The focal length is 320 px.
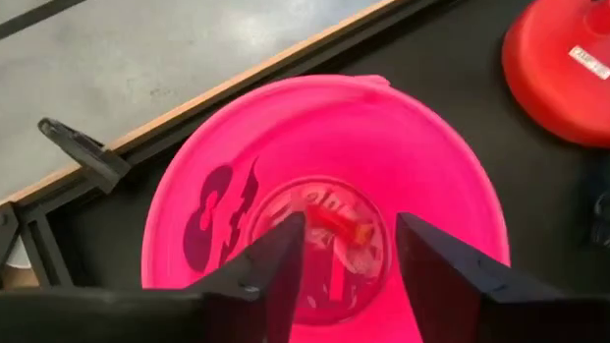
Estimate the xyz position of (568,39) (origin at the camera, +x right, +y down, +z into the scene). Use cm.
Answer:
(21.2, -10.6, 25.1)

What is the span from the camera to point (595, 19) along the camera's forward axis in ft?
0.81

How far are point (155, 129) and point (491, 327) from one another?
251mm

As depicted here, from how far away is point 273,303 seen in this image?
65 millimetres

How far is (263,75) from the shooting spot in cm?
25.2

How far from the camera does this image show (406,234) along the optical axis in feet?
0.30

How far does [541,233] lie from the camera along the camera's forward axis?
0.24 meters

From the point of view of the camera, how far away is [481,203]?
0.13m

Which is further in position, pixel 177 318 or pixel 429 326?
pixel 429 326

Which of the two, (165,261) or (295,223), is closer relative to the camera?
(295,223)

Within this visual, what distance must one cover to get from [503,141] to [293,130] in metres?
0.19

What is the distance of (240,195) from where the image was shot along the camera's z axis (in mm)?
196

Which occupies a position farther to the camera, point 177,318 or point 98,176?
point 98,176

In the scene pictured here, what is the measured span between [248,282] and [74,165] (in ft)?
0.80

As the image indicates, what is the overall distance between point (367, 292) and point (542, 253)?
0.452 feet

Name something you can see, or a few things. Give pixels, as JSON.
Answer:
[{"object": "red candy", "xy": [336, 221]}]

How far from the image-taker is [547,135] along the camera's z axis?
25.9cm

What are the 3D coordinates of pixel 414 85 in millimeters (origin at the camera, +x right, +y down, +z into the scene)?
(94, -74, 272)
